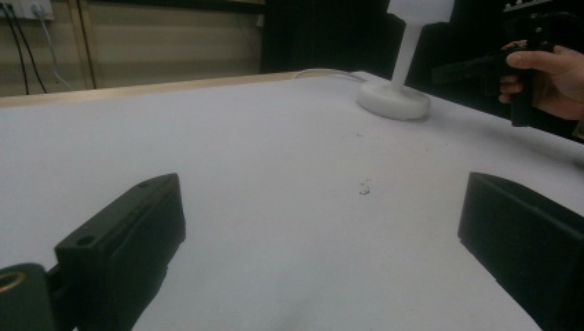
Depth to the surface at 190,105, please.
about 39.4 centimetres
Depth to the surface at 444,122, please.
about 48.1 centimetres
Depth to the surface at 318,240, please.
about 21.5 centimetres
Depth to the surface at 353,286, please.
about 18.5 centimetres
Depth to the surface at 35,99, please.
about 37.0 centimetres
